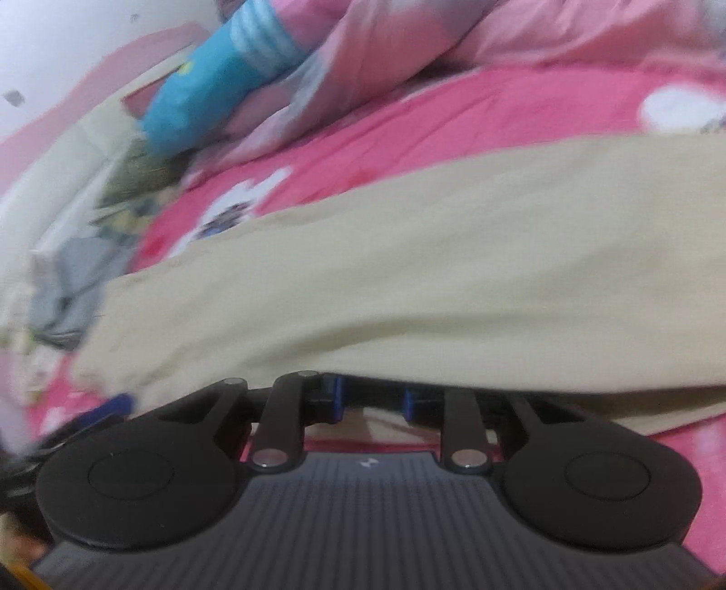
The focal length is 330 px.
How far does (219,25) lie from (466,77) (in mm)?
1417

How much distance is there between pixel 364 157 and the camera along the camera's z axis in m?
0.345

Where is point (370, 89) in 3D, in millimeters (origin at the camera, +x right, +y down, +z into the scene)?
(2, -261, 419)

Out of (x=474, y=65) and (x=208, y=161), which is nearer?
(x=474, y=65)

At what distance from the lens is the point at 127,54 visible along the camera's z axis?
2.580ft

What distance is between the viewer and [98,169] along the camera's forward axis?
734 mm

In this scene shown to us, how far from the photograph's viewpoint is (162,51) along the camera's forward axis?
2.939 ft

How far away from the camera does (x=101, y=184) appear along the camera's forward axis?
0.740 meters

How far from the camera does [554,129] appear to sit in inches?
8.80

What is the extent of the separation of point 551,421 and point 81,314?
2.187 ft

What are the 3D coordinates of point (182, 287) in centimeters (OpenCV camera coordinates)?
(-20.1, 0.9, 32.6)

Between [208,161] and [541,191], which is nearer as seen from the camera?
[541,191]

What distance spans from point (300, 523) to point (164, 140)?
2.414 ft

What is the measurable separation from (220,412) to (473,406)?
0.192 feet

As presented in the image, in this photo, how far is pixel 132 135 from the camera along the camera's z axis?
82.2 cm

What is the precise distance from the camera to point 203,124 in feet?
1.708

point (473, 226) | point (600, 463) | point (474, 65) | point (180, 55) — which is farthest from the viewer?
point (180, 55)
